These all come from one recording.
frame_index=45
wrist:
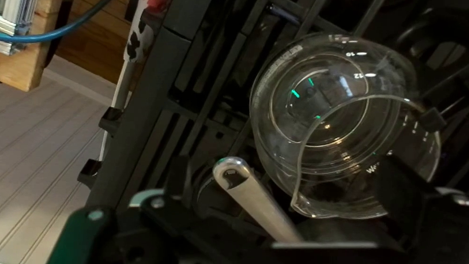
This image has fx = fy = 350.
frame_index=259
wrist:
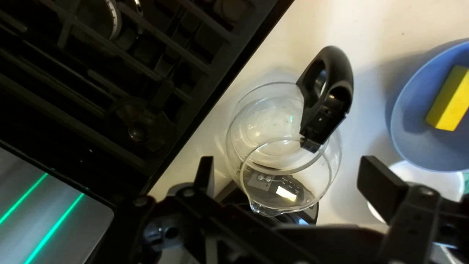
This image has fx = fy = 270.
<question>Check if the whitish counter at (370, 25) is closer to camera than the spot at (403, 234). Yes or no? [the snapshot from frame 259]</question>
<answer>no</answer>
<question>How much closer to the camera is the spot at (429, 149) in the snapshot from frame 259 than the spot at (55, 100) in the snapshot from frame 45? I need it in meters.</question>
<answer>0.629 meters</answer>
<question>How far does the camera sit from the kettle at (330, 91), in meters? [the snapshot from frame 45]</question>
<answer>0.274 meters</answer>
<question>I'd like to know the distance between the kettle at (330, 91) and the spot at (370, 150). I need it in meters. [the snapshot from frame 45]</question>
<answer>0.128 meters</answer>
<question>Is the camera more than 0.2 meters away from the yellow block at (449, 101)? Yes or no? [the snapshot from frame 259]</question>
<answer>yes</answer>
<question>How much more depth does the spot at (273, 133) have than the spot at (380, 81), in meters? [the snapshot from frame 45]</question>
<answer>0.054 meters</answer>
